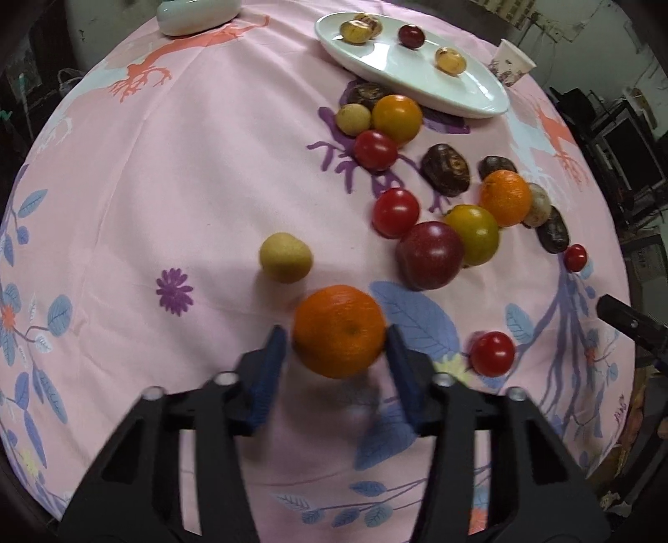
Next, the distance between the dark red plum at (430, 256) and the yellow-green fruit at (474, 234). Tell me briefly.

Approximately 4.3 centimetres.

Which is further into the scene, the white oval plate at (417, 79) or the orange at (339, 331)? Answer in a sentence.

The white oval plate is further.

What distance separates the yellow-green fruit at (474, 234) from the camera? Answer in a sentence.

That's 14.3 centimetres.

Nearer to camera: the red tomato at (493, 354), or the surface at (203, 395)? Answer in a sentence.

The surface at (203, 395) is in front.

